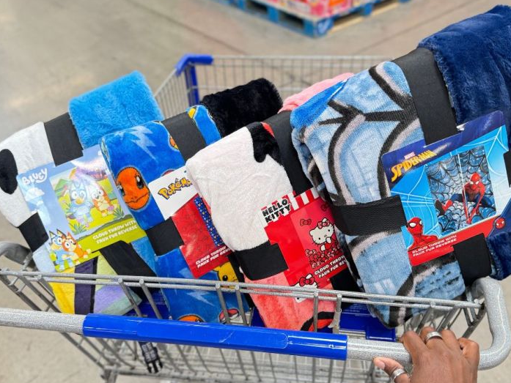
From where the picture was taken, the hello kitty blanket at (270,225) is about 79.3 centimetres away.
